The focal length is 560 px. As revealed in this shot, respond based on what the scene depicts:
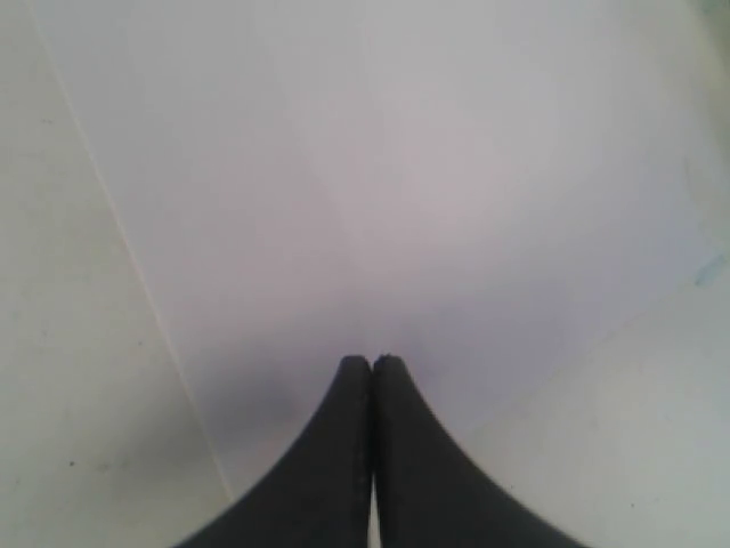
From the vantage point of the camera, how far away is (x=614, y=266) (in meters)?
0.19

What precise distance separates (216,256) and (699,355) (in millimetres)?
183

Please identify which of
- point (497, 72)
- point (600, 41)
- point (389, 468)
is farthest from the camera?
point (600, 41)

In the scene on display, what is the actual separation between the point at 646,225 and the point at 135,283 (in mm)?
168

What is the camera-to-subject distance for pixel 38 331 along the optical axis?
103mm

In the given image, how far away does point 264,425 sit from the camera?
12.3 centimetres

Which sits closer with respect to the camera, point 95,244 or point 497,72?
point 95,244

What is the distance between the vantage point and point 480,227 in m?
0.16

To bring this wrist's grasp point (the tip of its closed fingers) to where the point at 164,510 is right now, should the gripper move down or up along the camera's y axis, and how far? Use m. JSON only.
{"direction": "down", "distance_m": 0.019}

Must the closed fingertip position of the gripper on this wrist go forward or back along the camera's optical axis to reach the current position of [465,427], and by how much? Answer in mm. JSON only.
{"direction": "forward", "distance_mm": 33}

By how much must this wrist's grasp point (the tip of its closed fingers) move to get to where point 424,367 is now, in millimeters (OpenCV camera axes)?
(14, -1, 27)

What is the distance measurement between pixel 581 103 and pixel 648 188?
42 millimetres

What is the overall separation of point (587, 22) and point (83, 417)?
0.609ft

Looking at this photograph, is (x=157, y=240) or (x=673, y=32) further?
(x=673, y=32)

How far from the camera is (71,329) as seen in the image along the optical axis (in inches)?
4.16

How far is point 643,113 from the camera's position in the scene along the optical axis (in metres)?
0.20

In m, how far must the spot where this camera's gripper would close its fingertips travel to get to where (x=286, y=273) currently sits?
0.03

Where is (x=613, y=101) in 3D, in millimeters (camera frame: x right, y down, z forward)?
(85, -50, 193)

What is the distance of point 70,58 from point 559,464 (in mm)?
165

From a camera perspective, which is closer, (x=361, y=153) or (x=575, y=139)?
(x=361, y=153)

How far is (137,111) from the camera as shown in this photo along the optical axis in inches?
4.54

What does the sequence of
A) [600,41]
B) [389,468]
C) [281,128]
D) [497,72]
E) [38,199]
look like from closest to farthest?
[389,468]
[38,199]
[281,128]
[497,72]
[600,41]

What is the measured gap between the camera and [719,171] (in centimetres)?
22.2

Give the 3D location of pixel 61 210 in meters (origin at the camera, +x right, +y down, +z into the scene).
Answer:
(-0.057, -0.007, 0.107)

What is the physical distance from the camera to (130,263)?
112mm

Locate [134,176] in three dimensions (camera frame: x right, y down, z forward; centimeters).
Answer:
(-4.6, -1.5, 11.4)
